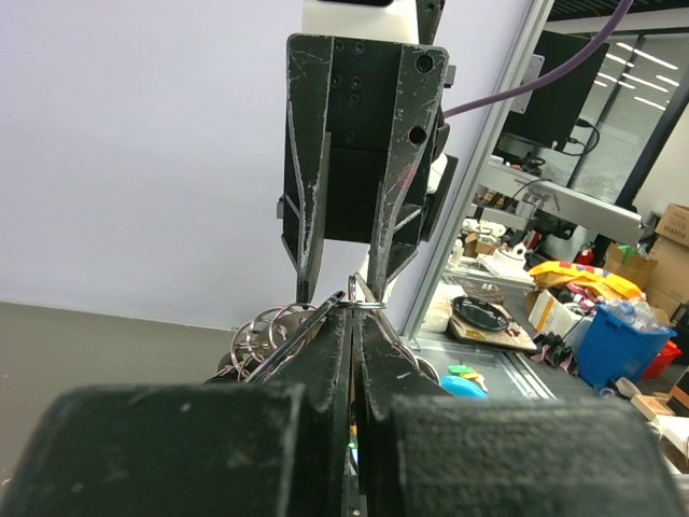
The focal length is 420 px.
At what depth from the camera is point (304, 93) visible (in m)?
0.192

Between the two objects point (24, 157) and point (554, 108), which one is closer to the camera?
point (24, 157)

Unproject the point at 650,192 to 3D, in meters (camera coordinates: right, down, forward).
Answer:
(3.010, -0.669, 4.161)

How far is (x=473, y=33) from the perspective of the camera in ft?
2.321

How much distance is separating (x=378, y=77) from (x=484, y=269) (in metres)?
1.354

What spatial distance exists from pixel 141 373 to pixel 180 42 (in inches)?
20.02

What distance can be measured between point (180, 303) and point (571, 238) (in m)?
4.921

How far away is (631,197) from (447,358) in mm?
4356

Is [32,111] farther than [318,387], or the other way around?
[32,111]

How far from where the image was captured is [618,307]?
2616 millimetres

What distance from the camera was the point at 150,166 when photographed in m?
0.698

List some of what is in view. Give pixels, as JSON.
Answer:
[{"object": "small split ring", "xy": [363, 304]}]

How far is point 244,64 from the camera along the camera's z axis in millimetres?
664

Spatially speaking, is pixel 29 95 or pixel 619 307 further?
pixel 619 307

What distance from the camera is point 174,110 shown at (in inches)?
26.43

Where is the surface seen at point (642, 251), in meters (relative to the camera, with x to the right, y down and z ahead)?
(2.661, -0.070, 3.791)

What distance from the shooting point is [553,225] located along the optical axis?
495.3cm

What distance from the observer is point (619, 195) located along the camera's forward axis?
4.324 metres
